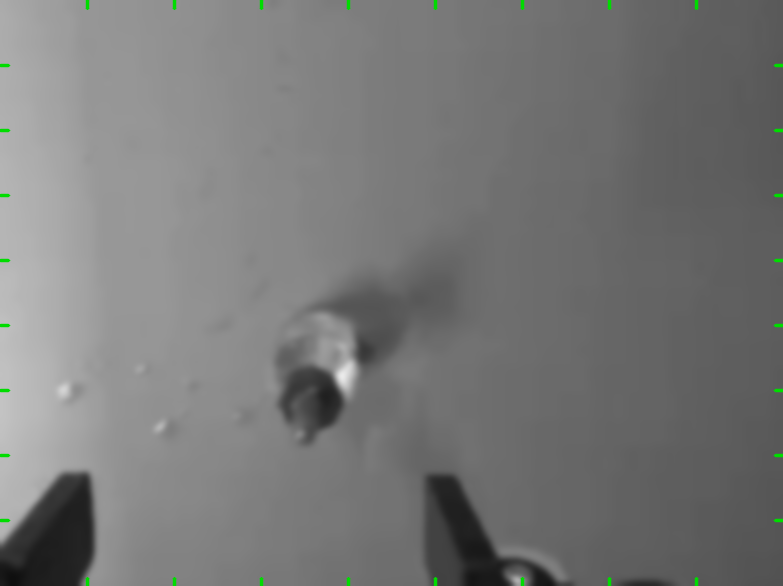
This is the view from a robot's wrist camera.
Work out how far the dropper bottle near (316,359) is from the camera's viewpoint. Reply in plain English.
The camera is 363 millimetres from the dropper bottle near (316,359).

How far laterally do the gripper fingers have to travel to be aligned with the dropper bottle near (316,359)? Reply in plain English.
18 millimetres right.

